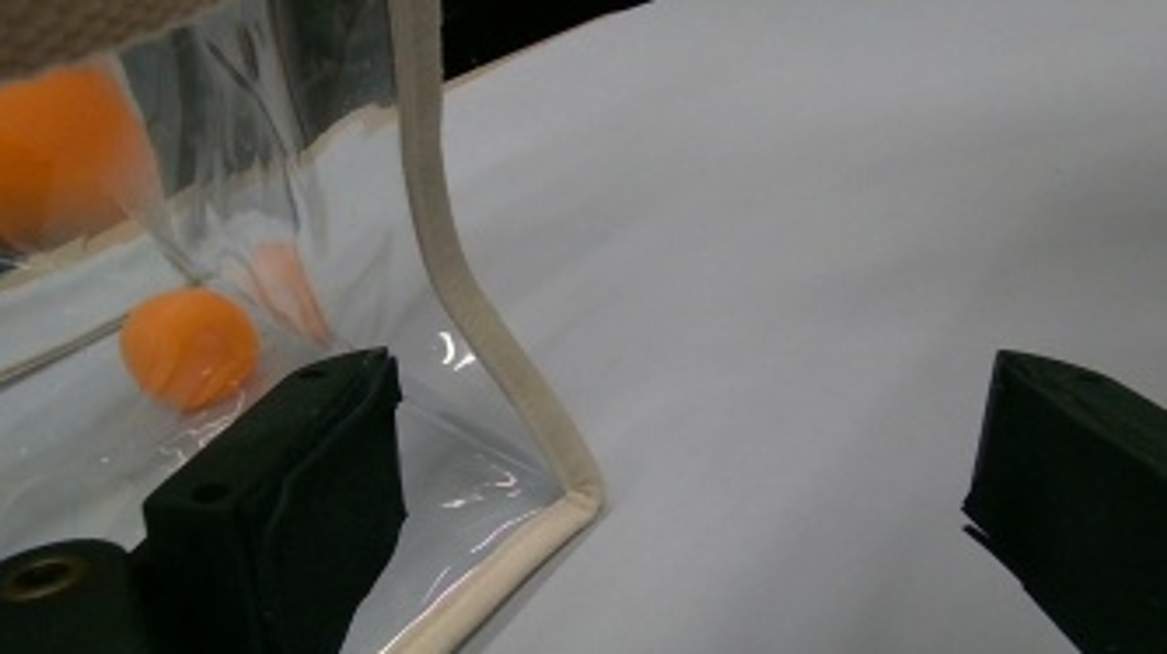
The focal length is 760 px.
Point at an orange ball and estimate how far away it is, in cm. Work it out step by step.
Position in the image: (190, 347)
Edges: (145, 389), (233, 300)
Size in pixels = sqrt((233 - 145)^2 + (389 - 300)^2) = 125 px
True size: about 4.0 cm
Distance from the camera = focal length * true size / size in pixels = 760 * 4.0 / 125 = 24.3 cm
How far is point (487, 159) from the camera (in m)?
0.405
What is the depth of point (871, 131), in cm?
37.0
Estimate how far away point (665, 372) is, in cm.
24.1
